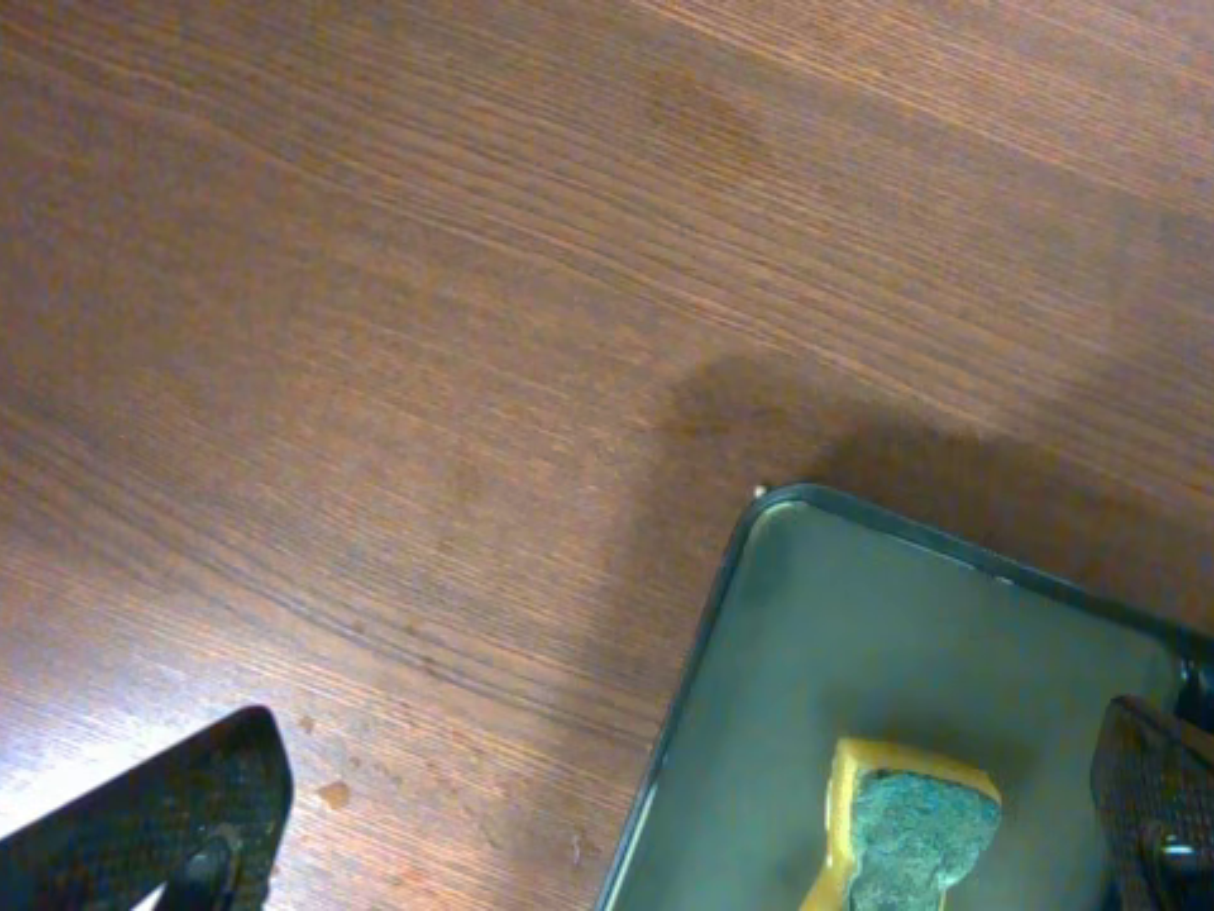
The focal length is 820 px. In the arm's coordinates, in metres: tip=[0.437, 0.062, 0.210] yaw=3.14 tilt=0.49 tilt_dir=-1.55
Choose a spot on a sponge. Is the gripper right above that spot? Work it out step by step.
Sponge: pixel (911, 805)
Spot straight below the gripper: (702, 566)
Error right in the picture ≈ 0.073 m
Error up in the picture ≈ -0.078 m
Picture right, in the arm's axes = (cos(yaw), sin(yaw)) = (cos(3.14), sin(3.14)) = (-1.000, 0.002)
Picture up, in the arm's axes = (-sin(yaw), cos(yaw)) = (-0.002, -1.000)
Move = error right · picture right + error up · picture up = 0.073 · (-1.000, 0.002) + (-0.078) · (-0.002, -1.000) = (-0.073, 0.078) m
New position = tip + move = (0.437, 0.062) + (-0.073, 0.078) = (0.364, 0.140) m
Length of the move = √((-0.073)² + 0.078²) = 0.107 m
Lined up (within 0.02 m)? 0.107 ≥ 0.02, so no
